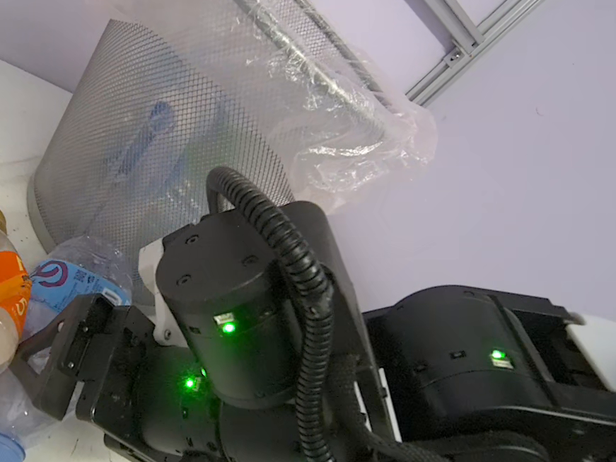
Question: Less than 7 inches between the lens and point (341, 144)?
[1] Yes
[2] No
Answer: 2

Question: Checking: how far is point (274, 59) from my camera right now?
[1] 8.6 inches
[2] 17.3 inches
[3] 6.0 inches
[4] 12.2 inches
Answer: 4

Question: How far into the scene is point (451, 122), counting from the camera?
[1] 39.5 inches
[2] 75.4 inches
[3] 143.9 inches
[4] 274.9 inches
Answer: 1

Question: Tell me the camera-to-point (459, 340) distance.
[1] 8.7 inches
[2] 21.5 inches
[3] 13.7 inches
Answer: 1

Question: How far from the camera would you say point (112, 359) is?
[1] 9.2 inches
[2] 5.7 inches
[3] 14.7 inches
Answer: 1

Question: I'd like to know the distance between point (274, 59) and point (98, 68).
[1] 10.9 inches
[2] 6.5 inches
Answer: 2

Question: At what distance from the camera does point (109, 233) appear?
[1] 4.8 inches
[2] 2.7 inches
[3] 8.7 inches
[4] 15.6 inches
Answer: 4

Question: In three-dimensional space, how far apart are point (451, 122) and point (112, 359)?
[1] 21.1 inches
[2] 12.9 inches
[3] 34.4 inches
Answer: 3

